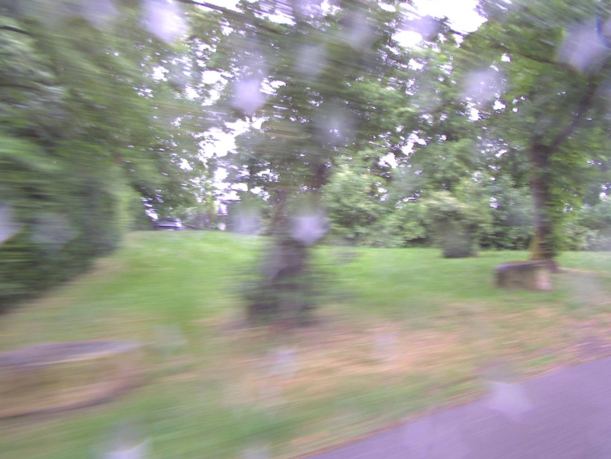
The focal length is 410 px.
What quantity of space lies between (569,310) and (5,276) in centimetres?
847

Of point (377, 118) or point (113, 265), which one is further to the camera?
point (113, 265)

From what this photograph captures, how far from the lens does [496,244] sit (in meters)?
16.0

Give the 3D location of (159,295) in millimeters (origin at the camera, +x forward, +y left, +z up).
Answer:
(6866, 2406, -1041)

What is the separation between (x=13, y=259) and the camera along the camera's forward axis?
6148 millimetres

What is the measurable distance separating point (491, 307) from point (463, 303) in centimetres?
39

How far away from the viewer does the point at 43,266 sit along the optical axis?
7.21 m

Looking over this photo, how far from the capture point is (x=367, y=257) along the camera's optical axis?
1206 cm

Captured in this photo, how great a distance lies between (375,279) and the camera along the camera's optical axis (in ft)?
26.0

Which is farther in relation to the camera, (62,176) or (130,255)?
(130,255)

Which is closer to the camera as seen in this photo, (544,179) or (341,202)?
(544,179)

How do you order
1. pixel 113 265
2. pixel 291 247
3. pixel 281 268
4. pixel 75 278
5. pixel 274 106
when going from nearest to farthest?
pixel 274 106, pixel 291 247, pixel 281 268, pixel 75 278, pixel 113 265

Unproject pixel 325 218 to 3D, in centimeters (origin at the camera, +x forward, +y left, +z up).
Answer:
(1799, -88, 47)

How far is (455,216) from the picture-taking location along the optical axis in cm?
1263

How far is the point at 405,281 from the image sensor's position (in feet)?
25.8

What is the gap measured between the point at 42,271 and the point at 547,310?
26.4 ft

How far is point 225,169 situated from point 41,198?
21905 millimetres

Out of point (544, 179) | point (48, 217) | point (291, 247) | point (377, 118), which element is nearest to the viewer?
point (377, 118)

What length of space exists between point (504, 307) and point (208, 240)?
41.7 ft

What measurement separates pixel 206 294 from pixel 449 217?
840 cm

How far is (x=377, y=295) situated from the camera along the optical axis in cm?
642

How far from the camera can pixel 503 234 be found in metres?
15.7

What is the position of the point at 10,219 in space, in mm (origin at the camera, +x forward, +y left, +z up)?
(6130, 4345, 135)
